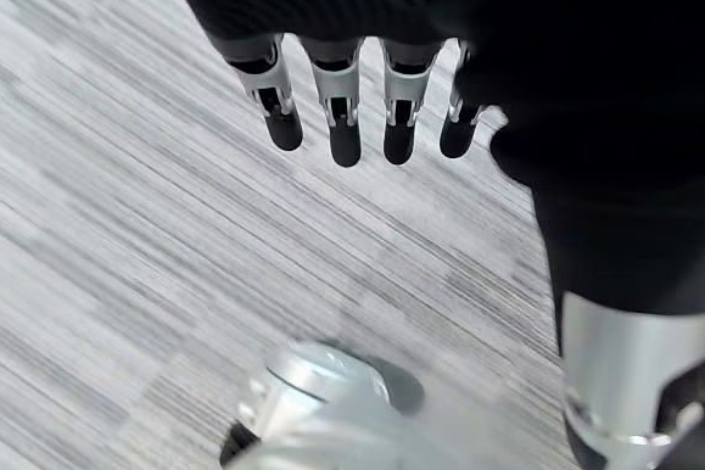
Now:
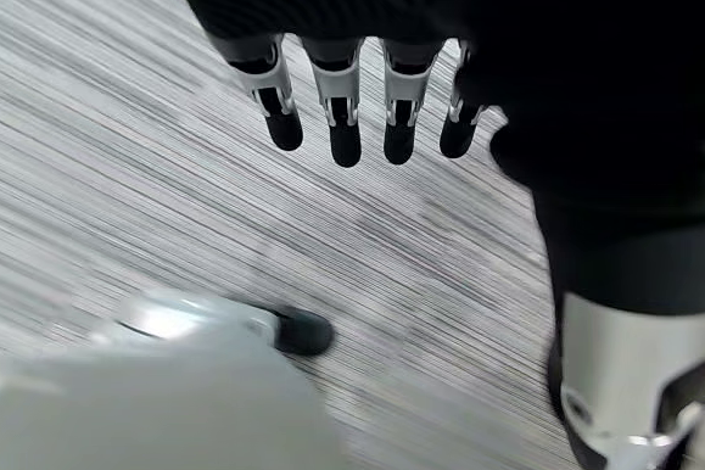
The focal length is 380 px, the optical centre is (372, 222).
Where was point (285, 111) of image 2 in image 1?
on the gripper
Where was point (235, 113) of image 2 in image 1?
[346, 173]
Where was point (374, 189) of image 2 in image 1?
[467, 250]
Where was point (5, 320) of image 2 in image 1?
[135, 343]
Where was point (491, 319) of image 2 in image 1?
hidden
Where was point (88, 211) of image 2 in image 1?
[215, 252]
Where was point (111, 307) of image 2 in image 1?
[223, 340]
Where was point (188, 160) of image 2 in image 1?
[301, 212]
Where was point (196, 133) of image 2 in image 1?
[311, 189]
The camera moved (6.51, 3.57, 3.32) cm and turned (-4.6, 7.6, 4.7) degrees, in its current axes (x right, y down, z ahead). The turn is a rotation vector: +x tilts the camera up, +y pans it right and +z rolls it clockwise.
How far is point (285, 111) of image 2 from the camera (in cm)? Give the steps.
Match in image 1: it moves with the camera, so can't triangulate
Depth ≈ 15.2 cm
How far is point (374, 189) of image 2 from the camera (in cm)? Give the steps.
Match in image 1: (467, 250)
Lens distortion: small
Corrected for the turn = (467, 250) rotated by (4.6, -7.6, -4.7) degrees = (415, 213)
Shift in x = 415 - 374 = 41 px
Pixels from centre = 415 - 372 = 43 px
Depth = (focal length · move right - pixels from centre · move ahead) / shift = (380 · 6.51 - 43 · 3.32) / 41 = (2473.8 - 142.76) / 41 = 2331.04 / 41 = 56.9 cm
